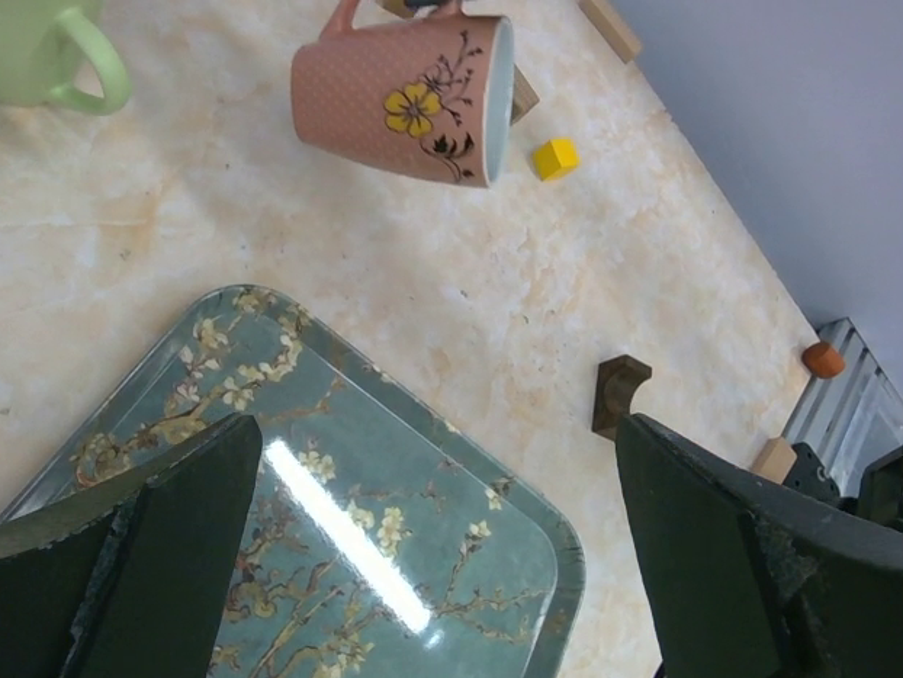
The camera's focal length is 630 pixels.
Operator: To put the pink mug at (401,83) where the green mug at (12,44) is, should it go right or left in the photo?
Robot: left
Operator: quick one: gripper goes right, does it move away from the blossom-patterned tray at (405,588)? Yes or no?
Robot: Yes.
Operator: To reach the green mug at (12,44) in this image, which way should the blossom-patterned tray at (405,588) go vertically?
Robot: up
Operator: To be placed on the pink mug at (401,83), does the blossom-patterned tray at (405,588) have to go down or up in the frame?
Robot: up
